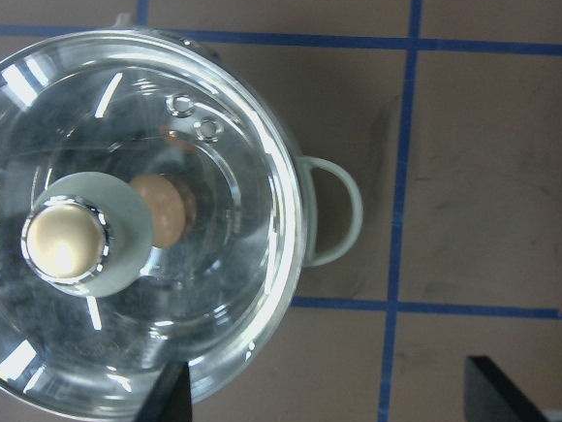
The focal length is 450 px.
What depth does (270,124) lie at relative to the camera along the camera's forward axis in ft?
0.882

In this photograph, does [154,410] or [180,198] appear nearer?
[154,410]

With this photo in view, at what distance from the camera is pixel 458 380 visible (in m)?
0.407

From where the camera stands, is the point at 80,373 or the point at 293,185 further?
the point at 80,373

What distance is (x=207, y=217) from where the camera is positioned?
0.340m

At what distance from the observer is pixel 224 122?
0.315m

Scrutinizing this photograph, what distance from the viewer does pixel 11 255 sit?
29.7 cm

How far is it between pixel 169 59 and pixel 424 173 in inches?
9.21

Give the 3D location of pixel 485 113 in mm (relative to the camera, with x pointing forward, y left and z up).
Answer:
(380, -177, 85)

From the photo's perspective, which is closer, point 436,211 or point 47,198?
point 47,198

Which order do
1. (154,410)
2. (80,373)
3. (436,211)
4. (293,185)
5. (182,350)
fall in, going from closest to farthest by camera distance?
(154,410) < (293,185) < (80,373) < (182,350) < (436,211)

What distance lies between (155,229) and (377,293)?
8.19 inches

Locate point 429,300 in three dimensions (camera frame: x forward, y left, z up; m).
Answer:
(0.400, -0.134, -0.080)

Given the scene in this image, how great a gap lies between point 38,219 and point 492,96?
1.163 feet

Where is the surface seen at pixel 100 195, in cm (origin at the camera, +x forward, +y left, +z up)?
(23.9, 9.5, 0.8)

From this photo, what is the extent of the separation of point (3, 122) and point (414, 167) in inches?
12.15

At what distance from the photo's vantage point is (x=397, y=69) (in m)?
0.380

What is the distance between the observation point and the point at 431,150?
0.386 m

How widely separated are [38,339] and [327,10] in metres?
0.332

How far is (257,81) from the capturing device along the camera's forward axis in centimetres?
38.8

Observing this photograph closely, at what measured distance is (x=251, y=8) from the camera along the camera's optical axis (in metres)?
0.382

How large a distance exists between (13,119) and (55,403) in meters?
0.177

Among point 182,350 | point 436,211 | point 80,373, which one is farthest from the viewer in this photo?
point 436,211
